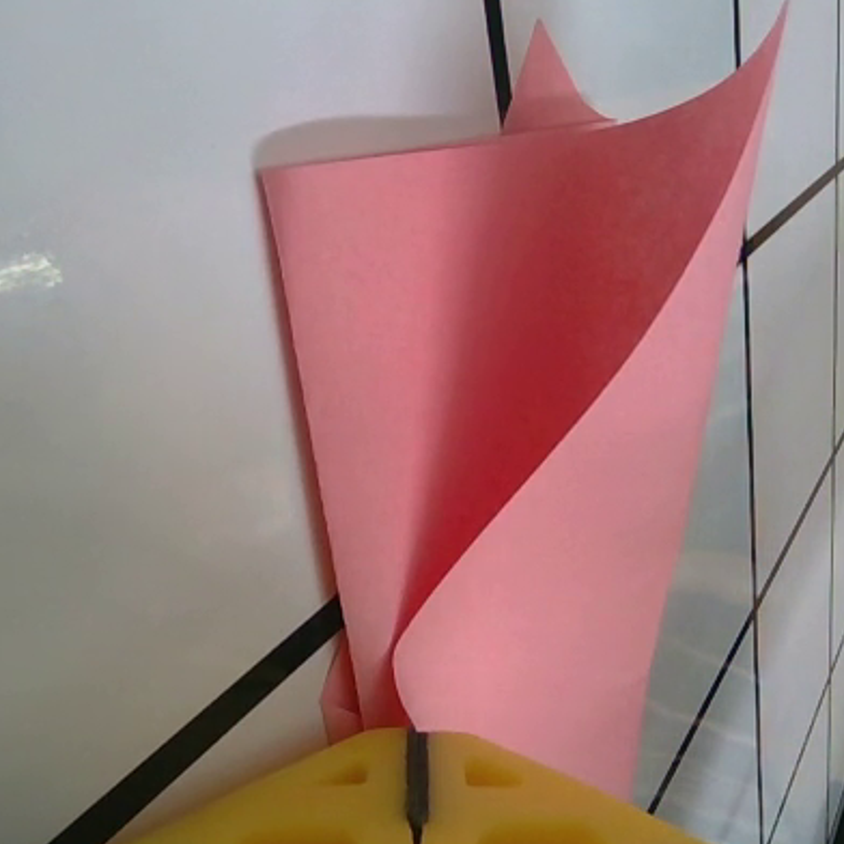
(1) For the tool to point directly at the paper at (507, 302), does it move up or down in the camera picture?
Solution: up
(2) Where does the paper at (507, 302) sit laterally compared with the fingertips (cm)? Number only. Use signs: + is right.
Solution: 1.0
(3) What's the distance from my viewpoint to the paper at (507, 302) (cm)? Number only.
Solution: 10.0
